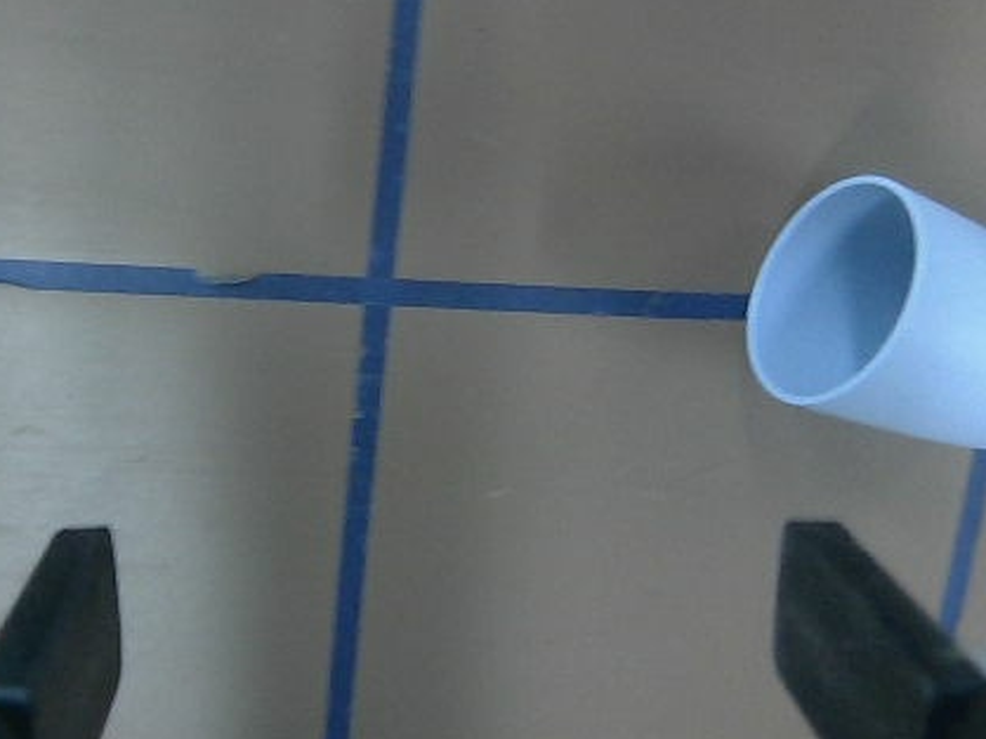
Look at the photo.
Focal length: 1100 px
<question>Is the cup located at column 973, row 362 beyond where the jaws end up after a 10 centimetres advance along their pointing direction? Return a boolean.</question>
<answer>True</answer>
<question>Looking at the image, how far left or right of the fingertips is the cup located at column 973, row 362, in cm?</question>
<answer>Right by 16.9 centimetres.</answer>
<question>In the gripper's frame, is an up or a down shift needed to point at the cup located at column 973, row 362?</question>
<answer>Down.</answer>
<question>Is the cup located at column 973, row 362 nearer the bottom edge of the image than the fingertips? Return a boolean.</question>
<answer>False.</answer>
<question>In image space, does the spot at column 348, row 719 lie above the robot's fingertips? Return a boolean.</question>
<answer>False.</answer>
